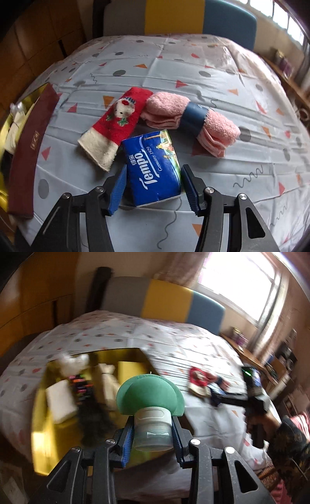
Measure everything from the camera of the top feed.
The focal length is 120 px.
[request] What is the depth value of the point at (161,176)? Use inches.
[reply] 4 in
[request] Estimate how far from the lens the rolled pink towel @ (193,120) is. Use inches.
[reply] 5 in
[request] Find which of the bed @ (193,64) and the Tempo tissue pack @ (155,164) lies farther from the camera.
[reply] The bed
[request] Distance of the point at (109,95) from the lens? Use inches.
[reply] 8 in
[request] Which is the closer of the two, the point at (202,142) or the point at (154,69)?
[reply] The point at (202,142)
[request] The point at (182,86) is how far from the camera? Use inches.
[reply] 8 in
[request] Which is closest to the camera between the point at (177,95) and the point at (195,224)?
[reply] The point at (195,224)
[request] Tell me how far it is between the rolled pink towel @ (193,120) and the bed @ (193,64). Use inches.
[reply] 9 in
